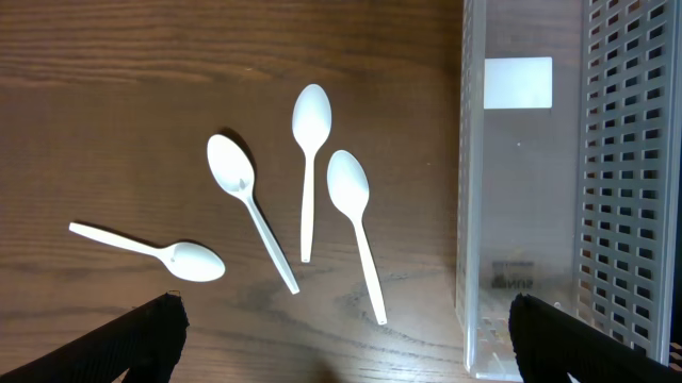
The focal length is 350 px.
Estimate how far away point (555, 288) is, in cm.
31.0
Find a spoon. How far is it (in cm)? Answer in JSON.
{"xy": [346, 179], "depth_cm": 32.5}
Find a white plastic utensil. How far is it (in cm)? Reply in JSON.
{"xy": [311, 121], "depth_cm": 32.3}
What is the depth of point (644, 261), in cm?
23.1
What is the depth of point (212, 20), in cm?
33.5
